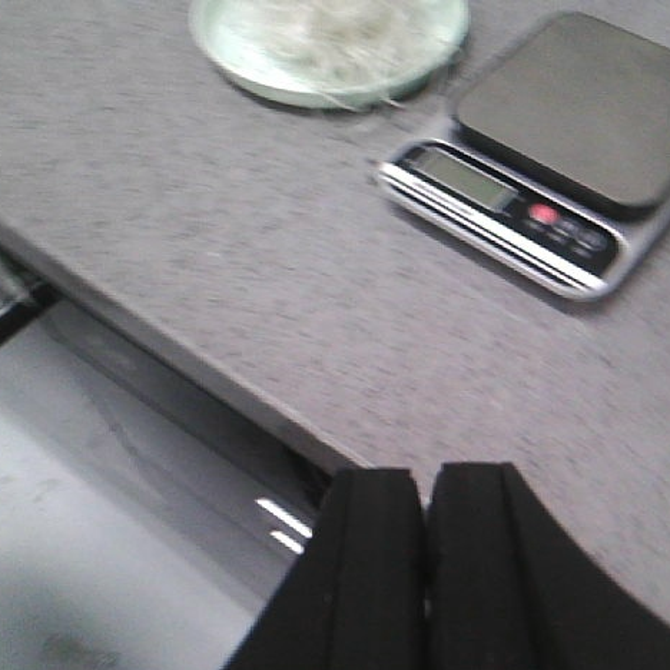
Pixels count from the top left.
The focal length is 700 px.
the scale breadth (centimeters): 14.3
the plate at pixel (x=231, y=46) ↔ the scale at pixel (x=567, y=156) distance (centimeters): 24.4
